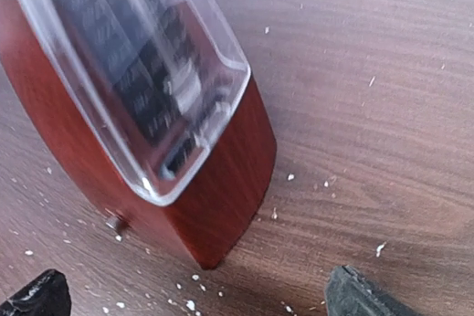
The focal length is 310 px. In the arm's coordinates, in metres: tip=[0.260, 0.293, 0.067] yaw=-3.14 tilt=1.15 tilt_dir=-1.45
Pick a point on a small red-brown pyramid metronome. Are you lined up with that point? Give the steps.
Small red-brown pyramid metronome: pixel (127, 67)
Where the gripper would land, going straight down: (229, 310)
Gap right in the picture ≈ -0.012 m
Gap up in the picture ≈ 0.063 m
Picture right, in the arm's axes = (cos(yaw), sin(yaw)) = (cos(-3.14), sin(-3.14)) = (-1.000, -0.002)
Picture up, in the arm's axes = (-sin(yaw), cos(yaw)) = (0.002, -1.000)
Move = gap right × picture right + gap up × picture up = -0.012 × (-1.000, -0.002) + 0.063 × (0.002, -1.000) = (0.012, -0.063) m
Target = tip + move = (0.260, 0.293) + (0.012, -0.063) = (0.272, 0.230) m
Length of the move = √(0.012² + (-0.063)²) = 0.064 m
Lined up (within 0.02 m)? 0.064 ≥ 0.02, so no
